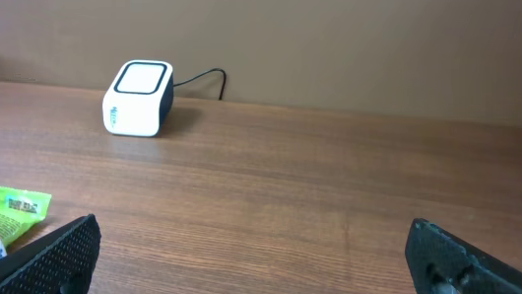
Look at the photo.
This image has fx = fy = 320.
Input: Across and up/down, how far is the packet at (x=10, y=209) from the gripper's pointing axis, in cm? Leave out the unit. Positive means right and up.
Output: [-24.7, -14.9]
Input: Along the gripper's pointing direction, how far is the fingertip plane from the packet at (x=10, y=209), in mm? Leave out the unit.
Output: 178
